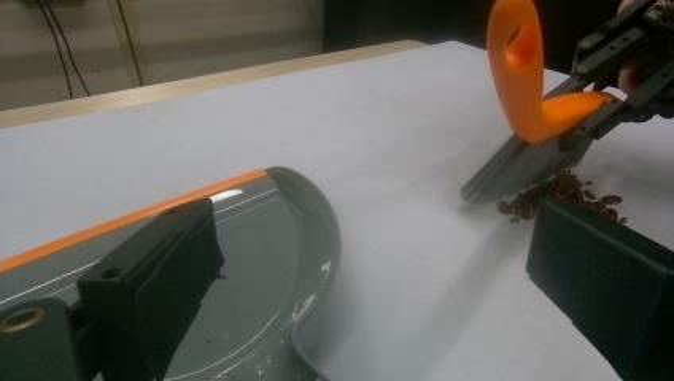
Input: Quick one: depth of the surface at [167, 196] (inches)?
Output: 9.8 inches
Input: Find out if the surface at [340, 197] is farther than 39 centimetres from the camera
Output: Nope
